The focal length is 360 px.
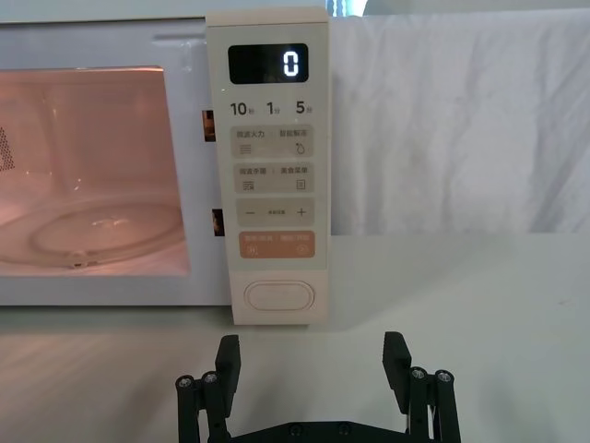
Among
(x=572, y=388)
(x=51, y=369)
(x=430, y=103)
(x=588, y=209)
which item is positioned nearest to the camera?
(x=572, y=388)

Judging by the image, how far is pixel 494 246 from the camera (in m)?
0.484

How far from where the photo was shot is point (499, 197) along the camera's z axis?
576 millimetres

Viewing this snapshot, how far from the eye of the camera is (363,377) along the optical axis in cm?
27.1

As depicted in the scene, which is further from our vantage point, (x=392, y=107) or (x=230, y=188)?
(x=392, y=107)

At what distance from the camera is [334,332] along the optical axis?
1.050 ft

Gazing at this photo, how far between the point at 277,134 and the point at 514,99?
452 mm

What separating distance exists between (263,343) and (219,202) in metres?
0.126

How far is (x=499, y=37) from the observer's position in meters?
0.505

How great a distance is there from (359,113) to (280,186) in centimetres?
33.4

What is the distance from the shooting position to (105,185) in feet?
1.874

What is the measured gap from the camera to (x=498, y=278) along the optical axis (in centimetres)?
40.5

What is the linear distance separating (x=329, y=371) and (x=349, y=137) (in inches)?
14.95

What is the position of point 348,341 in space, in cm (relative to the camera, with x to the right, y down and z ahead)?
(4.7, 10.0, 30.8)

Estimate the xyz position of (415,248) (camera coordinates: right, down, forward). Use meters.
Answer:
(0.161, 0.033, 0.481)

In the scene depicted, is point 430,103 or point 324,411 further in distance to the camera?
point 430,103

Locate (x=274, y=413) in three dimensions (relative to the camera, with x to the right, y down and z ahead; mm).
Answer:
(-13, 127, 241)

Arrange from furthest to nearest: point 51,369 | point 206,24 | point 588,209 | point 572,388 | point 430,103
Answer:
point 588,209, point 430,103, point 51,369, point 572,388, point 206,24

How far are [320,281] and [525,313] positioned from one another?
211 mm

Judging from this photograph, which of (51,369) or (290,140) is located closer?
(290,140)

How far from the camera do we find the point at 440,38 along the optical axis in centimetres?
51.0

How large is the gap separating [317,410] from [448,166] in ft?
1.471

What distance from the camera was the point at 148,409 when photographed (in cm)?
24.6
